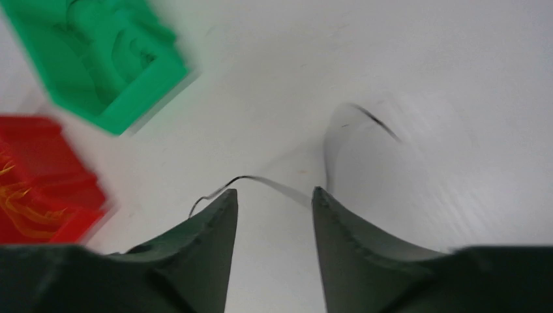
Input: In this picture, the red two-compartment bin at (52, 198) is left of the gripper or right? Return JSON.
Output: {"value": "left"}
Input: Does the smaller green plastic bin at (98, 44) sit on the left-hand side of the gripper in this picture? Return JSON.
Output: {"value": true}
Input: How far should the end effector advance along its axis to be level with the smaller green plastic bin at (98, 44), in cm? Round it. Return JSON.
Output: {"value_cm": 25}
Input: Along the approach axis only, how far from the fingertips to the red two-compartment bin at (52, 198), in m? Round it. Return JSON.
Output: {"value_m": 0.07}
